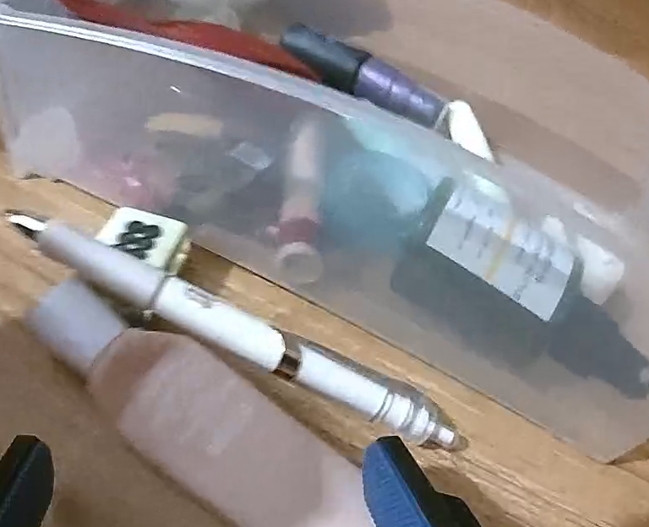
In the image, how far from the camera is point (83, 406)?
0.425 feet

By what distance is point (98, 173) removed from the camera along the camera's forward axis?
172 mm

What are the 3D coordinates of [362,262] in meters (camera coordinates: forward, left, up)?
(0.148, -0.011, 0.000)

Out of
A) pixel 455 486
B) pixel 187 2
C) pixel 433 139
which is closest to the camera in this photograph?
pixel 433 139

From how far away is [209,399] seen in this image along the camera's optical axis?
12.3 cm

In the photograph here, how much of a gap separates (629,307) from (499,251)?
3.7cm

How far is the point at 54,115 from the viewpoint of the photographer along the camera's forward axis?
158 millimetres

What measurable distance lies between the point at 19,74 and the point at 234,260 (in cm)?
10.0

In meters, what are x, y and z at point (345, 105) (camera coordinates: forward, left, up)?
(0.116, -0.006, 0.036)

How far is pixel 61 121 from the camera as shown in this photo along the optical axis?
0.158 meters

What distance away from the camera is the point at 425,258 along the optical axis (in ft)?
0.445

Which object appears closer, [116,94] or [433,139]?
[433,139]

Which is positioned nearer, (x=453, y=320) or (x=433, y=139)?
(x=433, y=139)

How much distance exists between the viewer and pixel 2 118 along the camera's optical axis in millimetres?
164

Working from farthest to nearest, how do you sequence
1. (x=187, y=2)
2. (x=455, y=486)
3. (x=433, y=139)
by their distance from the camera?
(x=187, y=2) > (x=455, y=486) > (x=433, y=139)

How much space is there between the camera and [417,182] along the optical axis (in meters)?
0.120

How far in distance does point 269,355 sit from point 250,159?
5.3cm

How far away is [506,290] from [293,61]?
140 millimetres

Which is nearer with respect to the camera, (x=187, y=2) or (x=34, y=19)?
(x=34, y=19)

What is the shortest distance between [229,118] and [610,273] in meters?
0.101

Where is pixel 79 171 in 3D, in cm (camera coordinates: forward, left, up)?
(17.6, 8.9, 3.6)

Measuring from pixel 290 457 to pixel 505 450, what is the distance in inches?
2.83

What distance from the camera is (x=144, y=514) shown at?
0.373ft
